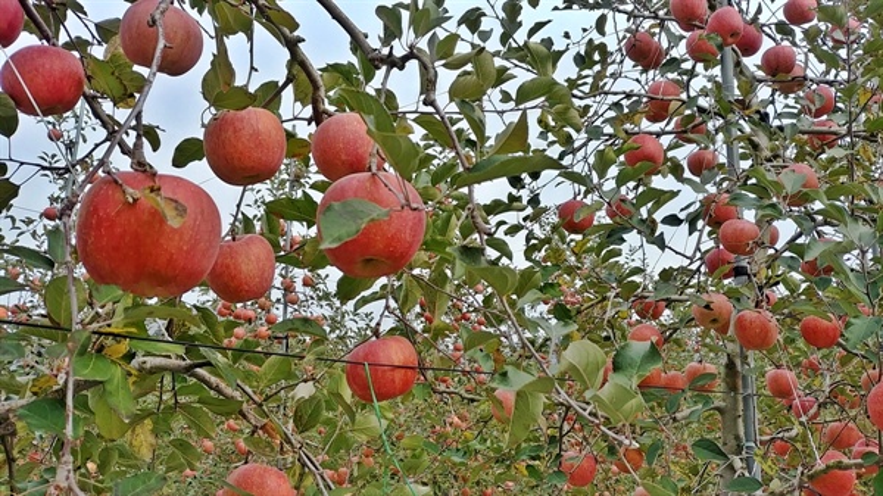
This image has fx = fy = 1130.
**Question:** How about the apple at (147, 234), does it exceed 200 mm across?
**Answer:** No

**Question:** Measure the straight-line distance from the green leaf at (505, 168) to the apple at (147, 234). Answer in a sentence.
**Answer:** The actual distance between the green leaf at (505, 168) and the apple at (147, 234) is close to 244 mm.

**Question:** What depth would a depth sensor at the camera report for the green leaf at (505, 168)? Answer in a sentence.
**Answer:** From where the picture was taken, the green leaf at (505, 168) is about 769 mm away.

